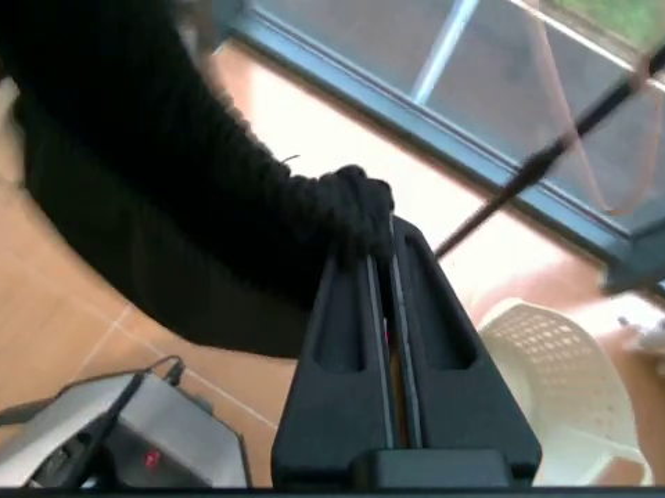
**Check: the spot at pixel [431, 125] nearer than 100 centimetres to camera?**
nope

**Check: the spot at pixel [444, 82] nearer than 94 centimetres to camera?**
nope

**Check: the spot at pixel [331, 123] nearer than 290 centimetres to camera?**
yep

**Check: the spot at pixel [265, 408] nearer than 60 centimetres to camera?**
nope

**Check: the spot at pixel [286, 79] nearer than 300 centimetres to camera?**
yep

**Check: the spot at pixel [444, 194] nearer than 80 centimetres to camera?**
nope

